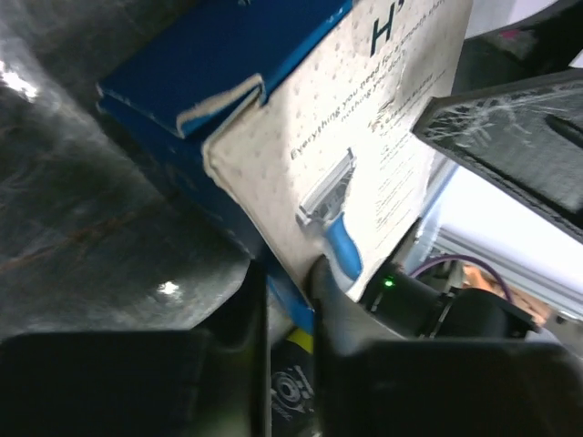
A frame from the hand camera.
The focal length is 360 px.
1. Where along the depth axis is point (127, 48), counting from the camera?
approximately 2.8 inches
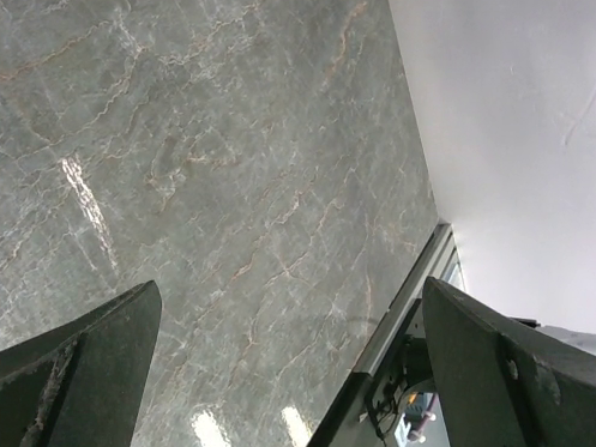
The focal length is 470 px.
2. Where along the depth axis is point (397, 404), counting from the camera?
approximately 20.3 inches
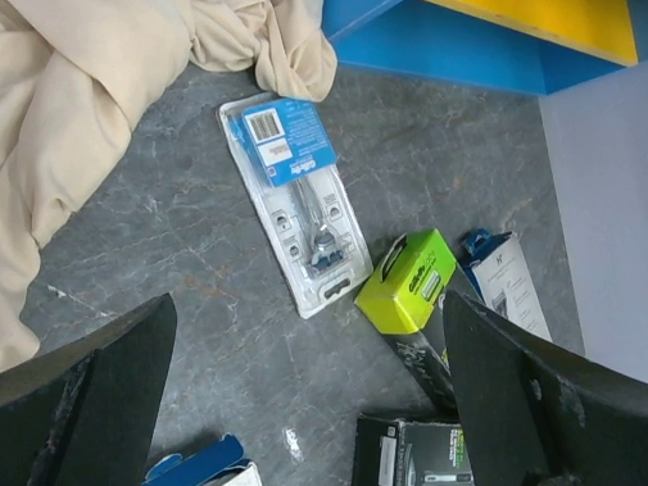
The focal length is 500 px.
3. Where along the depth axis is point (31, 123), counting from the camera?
approximately 11.6 inches
